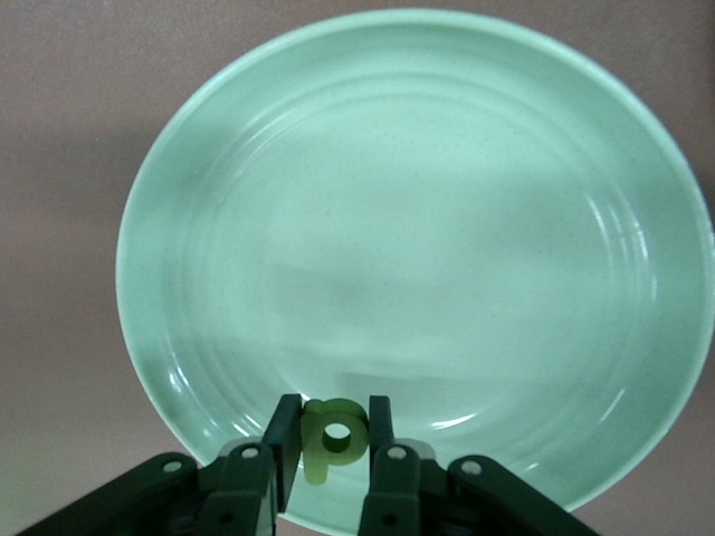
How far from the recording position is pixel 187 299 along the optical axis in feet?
0.55

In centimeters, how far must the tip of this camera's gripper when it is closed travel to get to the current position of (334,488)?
4.5

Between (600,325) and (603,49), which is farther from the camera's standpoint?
(600,325)

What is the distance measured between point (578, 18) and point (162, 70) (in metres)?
0.14

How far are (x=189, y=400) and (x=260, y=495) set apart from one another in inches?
3.75

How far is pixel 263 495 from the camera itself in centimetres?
9.4

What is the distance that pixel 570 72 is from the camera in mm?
114

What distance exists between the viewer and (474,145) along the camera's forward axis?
0.14m

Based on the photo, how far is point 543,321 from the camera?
6.42 inches

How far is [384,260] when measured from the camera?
0.531 ft

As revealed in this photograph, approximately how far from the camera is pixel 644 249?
0.14 metres

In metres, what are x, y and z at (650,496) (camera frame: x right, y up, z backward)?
(0.131, -0.101, -0.194)

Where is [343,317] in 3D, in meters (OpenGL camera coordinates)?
(-0.007, -0.018, -0.172)

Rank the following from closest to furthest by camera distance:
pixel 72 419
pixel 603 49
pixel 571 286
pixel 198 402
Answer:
pixel 603 49
pixel 571 286
pixel 198 402
pixel 72 419

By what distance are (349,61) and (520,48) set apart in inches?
1.86

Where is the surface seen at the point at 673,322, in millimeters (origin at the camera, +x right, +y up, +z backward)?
(101, -16, -139)

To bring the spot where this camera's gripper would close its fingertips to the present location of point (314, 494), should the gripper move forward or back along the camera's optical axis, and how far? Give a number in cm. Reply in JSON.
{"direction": "forward", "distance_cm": 2.7}

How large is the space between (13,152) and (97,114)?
1.61 inches

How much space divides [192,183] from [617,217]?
141 millimetres

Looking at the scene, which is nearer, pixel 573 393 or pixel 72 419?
pixel 573 393

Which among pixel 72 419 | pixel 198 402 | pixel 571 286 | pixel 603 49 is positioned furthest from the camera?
pixel 72 419

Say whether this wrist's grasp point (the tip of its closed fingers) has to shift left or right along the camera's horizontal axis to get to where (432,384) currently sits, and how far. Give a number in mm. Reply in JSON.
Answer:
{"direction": "right", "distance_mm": 40}

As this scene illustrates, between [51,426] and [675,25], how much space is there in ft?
1.01

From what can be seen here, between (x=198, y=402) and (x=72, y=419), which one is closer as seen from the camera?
(x=198, y=402)

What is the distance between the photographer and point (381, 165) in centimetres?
14.9

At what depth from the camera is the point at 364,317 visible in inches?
6.74

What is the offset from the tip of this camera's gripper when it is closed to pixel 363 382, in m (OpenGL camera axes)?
(0.011, 0.016, -0.017)
